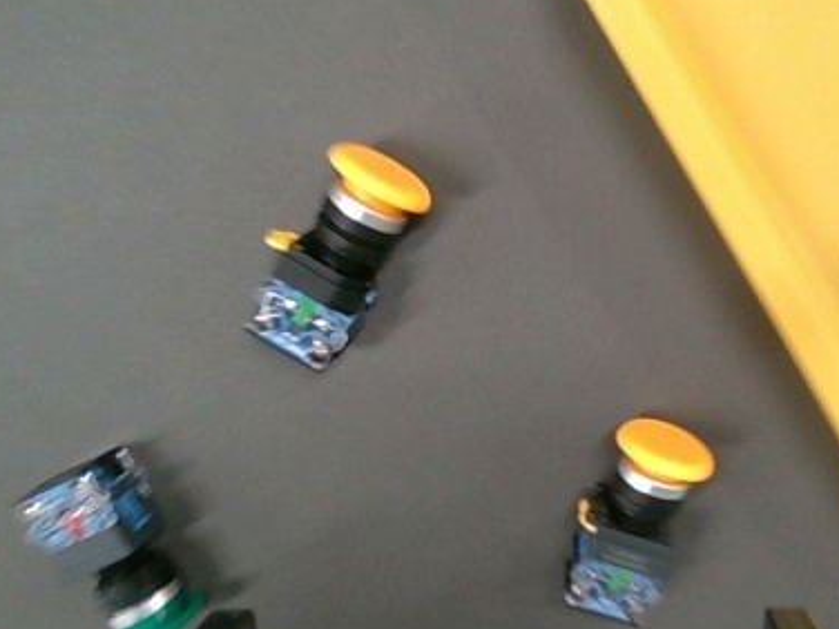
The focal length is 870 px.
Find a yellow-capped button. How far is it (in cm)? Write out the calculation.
Position in the image: (661, 449)
Edge pixels: (622, 427), (709, 476)
Apparent size = sqrt((709 - 622)^2 + (476 - 427)^2) = 100 px
Actual size ≈ 3.9 cm
Distance from the camera = focal length * actual size / apparent size = 870 * 3.9 / 100 = 33.9 cm
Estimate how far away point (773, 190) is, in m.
0.33
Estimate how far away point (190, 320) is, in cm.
34.4
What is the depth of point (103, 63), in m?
0.32
